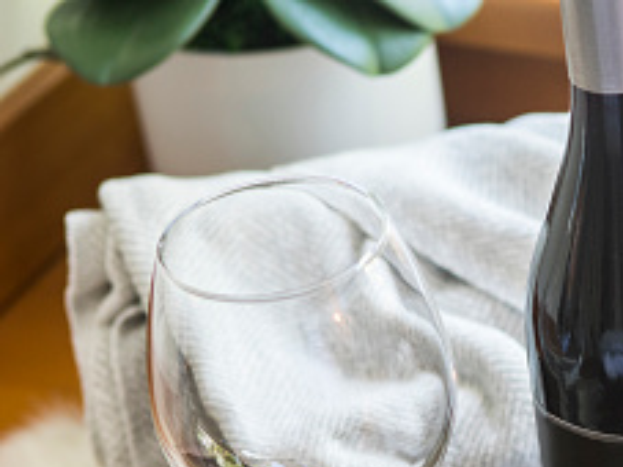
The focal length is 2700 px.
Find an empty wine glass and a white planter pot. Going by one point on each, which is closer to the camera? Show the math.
Empty wine glass: at (314, 449), depth ≈ 81.8 cm
White planter pot: at (278, 108), depth ≈ 115.7 cm
Comparison: 81.8 < 115.7
Closer: empty wine glass
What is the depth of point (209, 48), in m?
1.164
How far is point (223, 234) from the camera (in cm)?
91.0
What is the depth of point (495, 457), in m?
0.940
